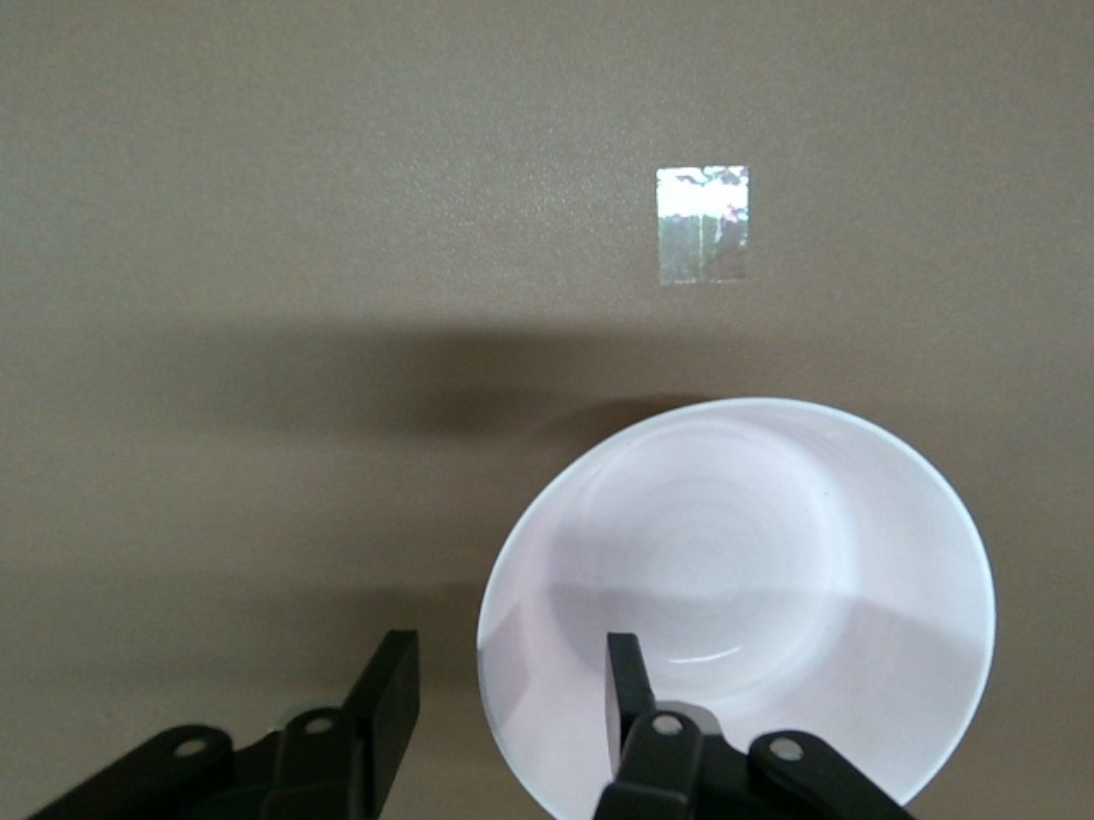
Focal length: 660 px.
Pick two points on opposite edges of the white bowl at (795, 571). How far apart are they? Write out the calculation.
Actual size ~ 11.7 cm
Edges: (481, 618), (991, 591)
Apparent size = sqrt((991 - 481)**2 + (618 - 591)**2) = 511 px
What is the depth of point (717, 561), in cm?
19.3
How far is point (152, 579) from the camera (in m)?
0.19
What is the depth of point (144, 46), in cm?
16.4
